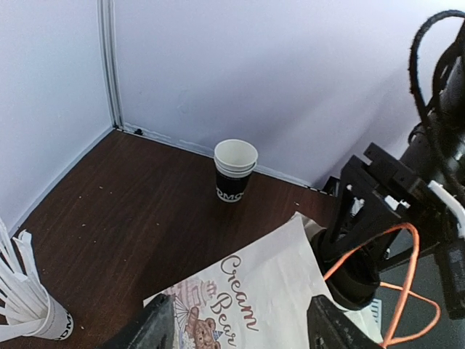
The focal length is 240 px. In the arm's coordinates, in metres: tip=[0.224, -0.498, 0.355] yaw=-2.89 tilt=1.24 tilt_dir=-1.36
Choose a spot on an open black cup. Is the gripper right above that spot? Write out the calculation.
Open black cup: pixel (235, 174)
Going straight down, the gripper lands: below the image
Gap right in the image ≈ 0.013 m
Gap up in the image ≈ 0.331 m
Image right, in the arm's axes = (cos(yaw), sin(yaw)) = (cos(-2.89), sin(-2.89)) = (-0.969, -0.249)
Image up, in the arm's axes = (-sin(yaw), cos(yaw)) = (0.249, -0.969)
Move = gap right × image right + gap up × image up = 0.013 × (-0.969, -0.249) + 0.331 × (0.249, -0.969) = (0.070, -0.324) m
Goal = tip + move = (0.224, -0.498) + (0.070, -0.324) = (0.294, -0.822) m
Distance to move = √(0.070² + (-0.324)²) = 0.331 m
Lined up (within 0.02 m)? 0.331 ≥ 0.02, so no
